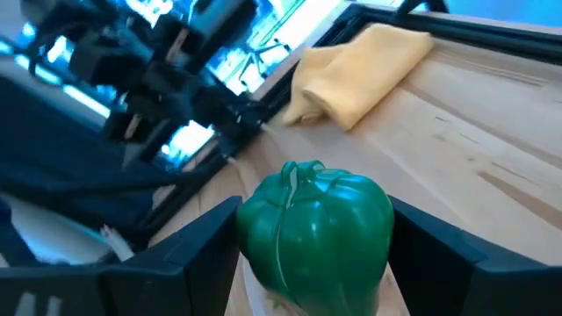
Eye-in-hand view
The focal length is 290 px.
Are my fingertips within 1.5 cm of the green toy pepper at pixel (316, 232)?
nope

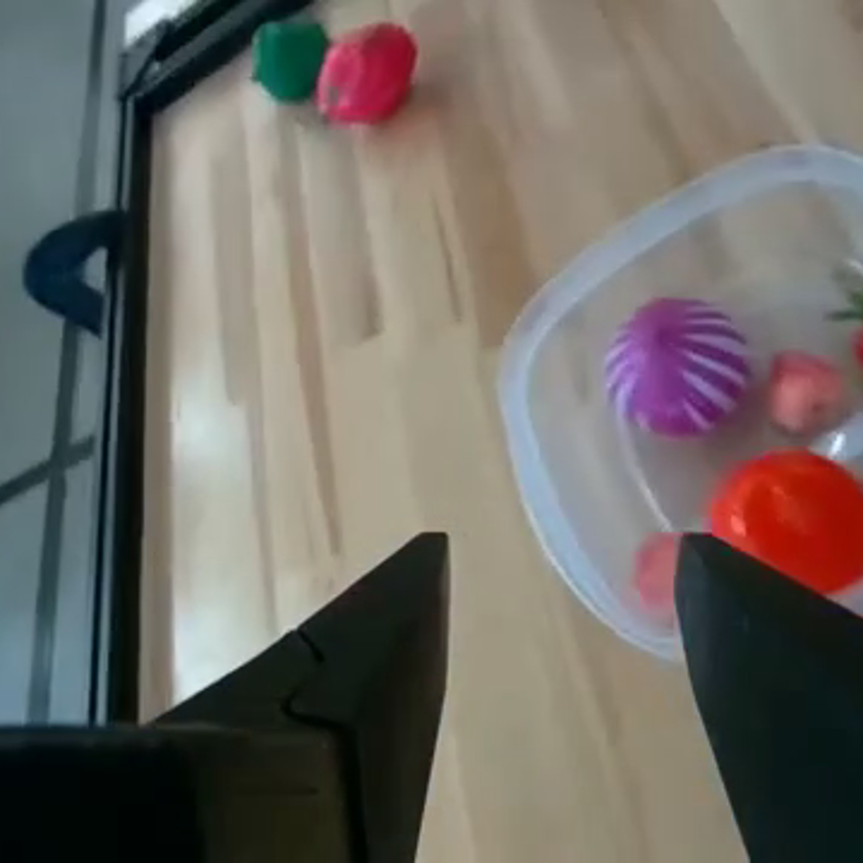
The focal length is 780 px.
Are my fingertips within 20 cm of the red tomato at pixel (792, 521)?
yep

